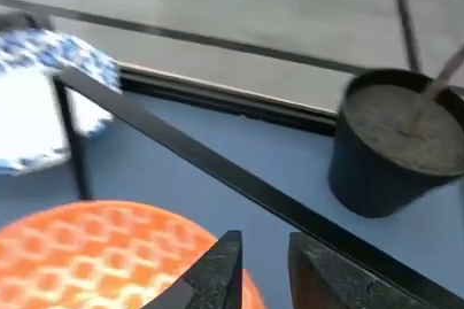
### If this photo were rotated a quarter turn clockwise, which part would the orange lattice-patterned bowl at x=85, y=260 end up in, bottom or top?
top

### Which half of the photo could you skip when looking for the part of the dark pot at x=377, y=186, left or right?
left

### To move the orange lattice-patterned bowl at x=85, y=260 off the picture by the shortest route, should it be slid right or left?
left

